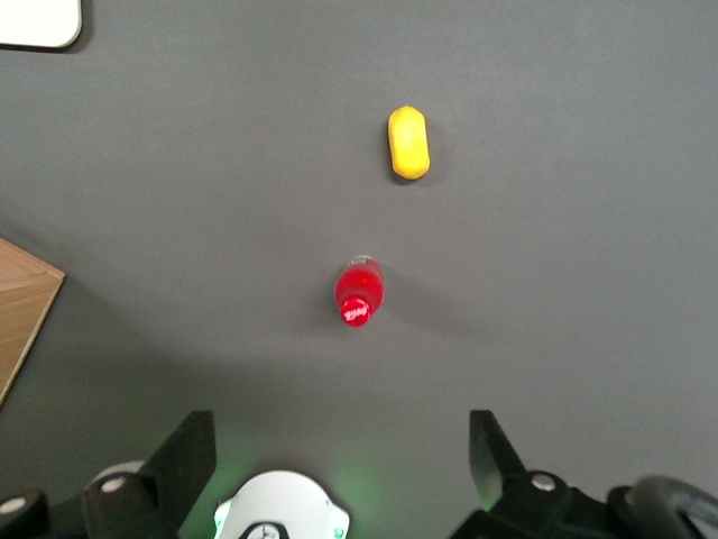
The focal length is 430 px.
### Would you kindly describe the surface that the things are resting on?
A plain, smooth grey surface

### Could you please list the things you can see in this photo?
There is a yellow object, a small red bottle, part of a wooden item, the corner of a white item, and parts of a black and white gripper.

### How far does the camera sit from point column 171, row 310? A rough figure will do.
573 mm

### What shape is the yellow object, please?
Oblong with rounded ends

